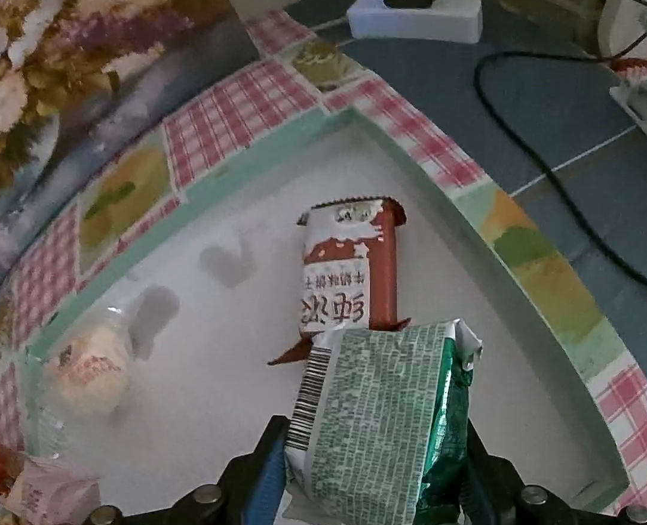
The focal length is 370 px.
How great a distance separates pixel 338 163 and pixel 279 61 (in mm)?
172

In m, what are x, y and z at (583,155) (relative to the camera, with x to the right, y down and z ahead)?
(0.154, -0.074, 0.177)

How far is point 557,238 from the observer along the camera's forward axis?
159 millimetres

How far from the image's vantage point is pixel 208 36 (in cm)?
29.7

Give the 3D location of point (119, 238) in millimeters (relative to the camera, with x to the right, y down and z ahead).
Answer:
(-166, -26, 266)

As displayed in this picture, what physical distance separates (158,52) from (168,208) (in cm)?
17.7

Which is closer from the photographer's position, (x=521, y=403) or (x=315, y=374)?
(x=315, y=374)

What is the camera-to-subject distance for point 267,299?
191 millimetres

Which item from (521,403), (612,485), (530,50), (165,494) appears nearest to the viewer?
(612,485)

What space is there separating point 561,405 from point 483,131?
166 millimetres

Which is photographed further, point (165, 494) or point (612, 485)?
point (165, 494)

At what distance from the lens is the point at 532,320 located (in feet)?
0.413

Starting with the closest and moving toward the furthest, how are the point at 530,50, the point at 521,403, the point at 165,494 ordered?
the point at 521,403 < the point at 165,494 < the point at 530,50

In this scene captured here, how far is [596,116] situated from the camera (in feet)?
0.617

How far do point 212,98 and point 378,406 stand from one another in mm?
324

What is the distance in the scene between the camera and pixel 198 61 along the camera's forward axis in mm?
310

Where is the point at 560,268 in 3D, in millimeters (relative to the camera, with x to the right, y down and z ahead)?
(114, -1, 151)

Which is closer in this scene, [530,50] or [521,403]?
[521,403]

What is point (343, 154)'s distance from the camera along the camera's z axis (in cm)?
21.8

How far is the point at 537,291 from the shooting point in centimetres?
15.0

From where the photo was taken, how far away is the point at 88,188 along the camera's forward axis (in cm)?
33.0

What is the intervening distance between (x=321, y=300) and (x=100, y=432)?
0.581 ft

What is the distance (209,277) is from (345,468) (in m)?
0.154
